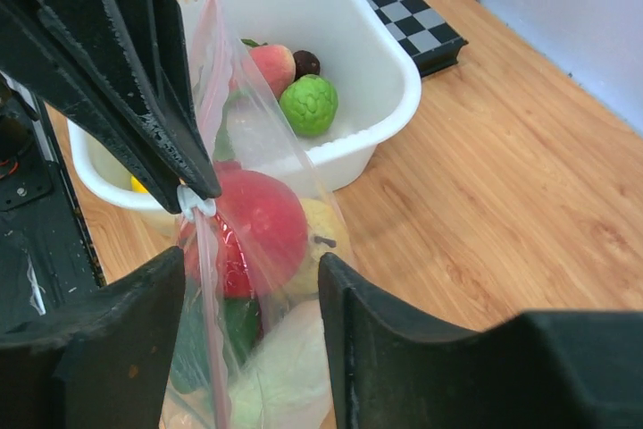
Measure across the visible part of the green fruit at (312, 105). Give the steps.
Actual span ≈ 7.1 cm
Edge pixels: (298, 80), (326, 131)
Apparent span = √((326 - 298)² + (131 - 80)²) = 58 px
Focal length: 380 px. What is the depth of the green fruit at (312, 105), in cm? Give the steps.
Depth = focal length × actual span / apparent span = 380 × 7.1 / 58 = 46.5 cm
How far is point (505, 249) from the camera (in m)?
0.448
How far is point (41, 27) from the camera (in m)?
0.094
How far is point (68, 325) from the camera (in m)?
0.078
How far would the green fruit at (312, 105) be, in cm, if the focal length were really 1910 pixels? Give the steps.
Depth = focal length × actual span / apparent span = 1910 × 7.1 / 58 = 233.8 cm
